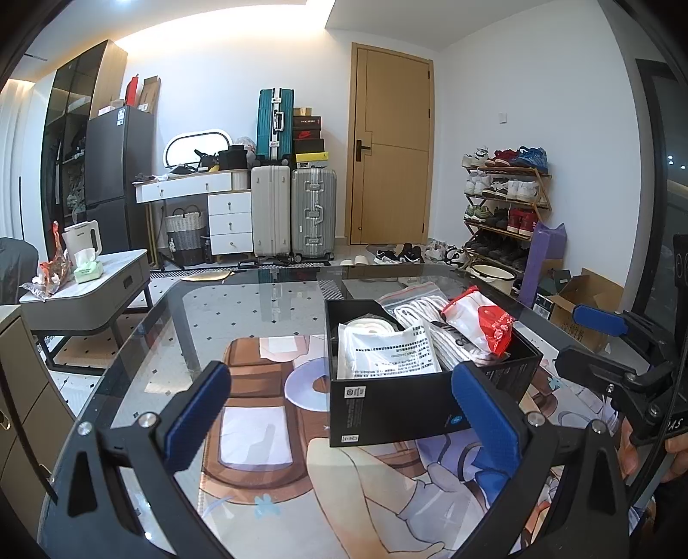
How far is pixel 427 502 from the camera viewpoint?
0.425ft

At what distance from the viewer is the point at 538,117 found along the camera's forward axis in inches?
45.66

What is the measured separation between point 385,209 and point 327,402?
2623 mm

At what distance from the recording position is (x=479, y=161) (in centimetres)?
157.1

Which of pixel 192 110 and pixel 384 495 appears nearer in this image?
pixel 384 495

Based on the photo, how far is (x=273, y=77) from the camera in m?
1.829

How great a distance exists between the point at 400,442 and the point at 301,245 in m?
1.967

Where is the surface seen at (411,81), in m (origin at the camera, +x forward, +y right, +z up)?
(2.108, 0.729, 2.165)

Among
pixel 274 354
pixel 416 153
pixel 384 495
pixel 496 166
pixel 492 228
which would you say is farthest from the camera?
pixel 416 153

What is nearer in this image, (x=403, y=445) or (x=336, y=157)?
(x=403, y=445)

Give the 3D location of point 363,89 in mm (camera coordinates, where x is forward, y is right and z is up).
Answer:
(2070, 208, 1931)

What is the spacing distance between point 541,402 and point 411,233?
108.50 inches

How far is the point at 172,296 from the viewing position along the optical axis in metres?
0.427

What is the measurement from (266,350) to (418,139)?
280.4 cm

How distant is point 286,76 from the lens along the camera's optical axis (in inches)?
72.99

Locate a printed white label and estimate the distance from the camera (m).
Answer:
(387,352), 0.200 m

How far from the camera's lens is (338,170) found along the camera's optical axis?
7.766 ft

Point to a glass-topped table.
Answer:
[241,317]

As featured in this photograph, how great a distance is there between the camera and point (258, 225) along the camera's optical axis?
1.926 metres

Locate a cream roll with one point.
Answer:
[369, 325]
